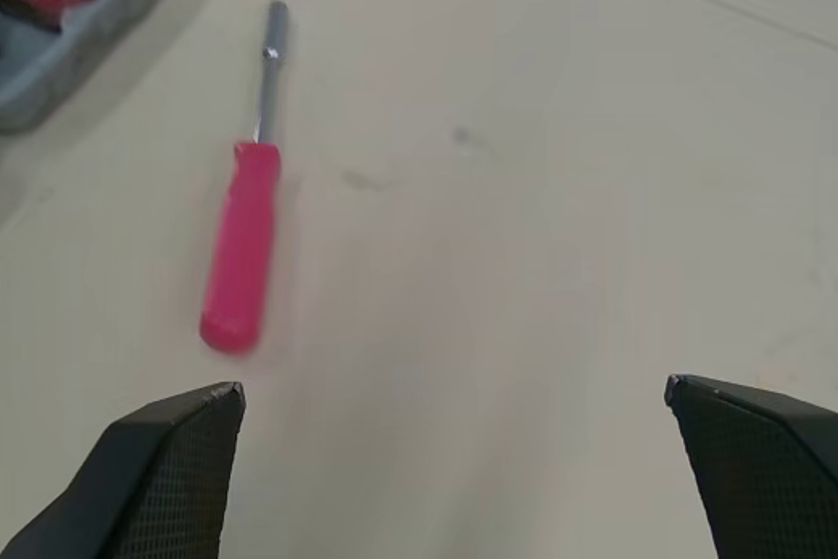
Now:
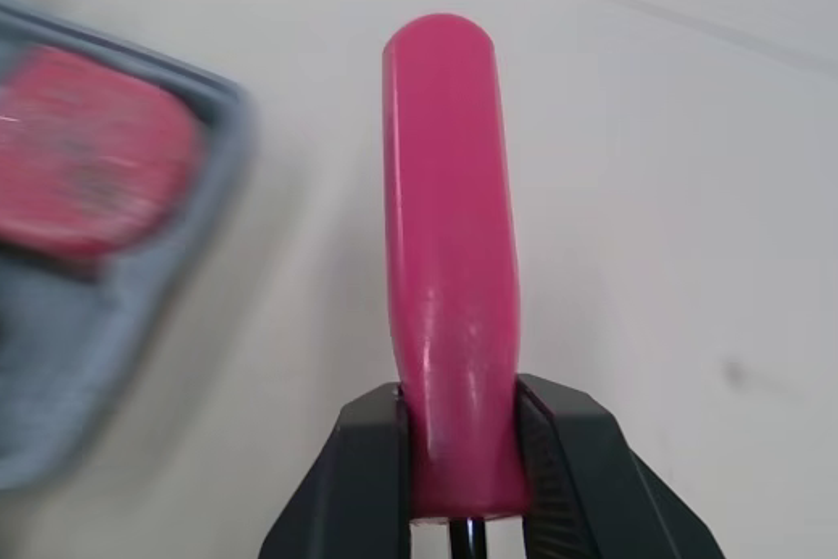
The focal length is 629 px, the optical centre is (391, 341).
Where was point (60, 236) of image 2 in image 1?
out of view
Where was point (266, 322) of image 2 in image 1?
[156, 65]
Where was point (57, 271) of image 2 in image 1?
[33, 17]
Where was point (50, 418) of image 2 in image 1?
[17, 84]
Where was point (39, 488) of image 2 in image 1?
[6, 115]
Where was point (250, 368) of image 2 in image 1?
[141, 86]
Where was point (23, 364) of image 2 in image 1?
[7, 60]
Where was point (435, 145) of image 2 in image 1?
out of view
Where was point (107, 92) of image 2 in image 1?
out of view
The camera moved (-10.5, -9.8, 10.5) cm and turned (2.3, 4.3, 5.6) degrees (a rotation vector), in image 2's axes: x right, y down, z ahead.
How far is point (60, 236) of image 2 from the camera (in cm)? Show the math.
In image 1: out of view, so can't triangulate
Depth by eye: about 15.0 cm
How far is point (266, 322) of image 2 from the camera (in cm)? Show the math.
In image 1: (156, 65)
Lens distortion: small
Corrected for the turn = (156, 65) rotated by (-2.3, -4.3, -5.6) degrees = (80, 113)
Disparity in y = 113 - 322 = -209 px
Pixels from centre = 113 - 341 = -228 px
Depth = (focal length * move down - pixels from centre * move ahead) / disparity = (629 * (-9.8) - (-228) * 10.5) / (-209) = (-6164.2 - (-2394)) / (-209) = -3770.2 / (-209) = 18.0 cm
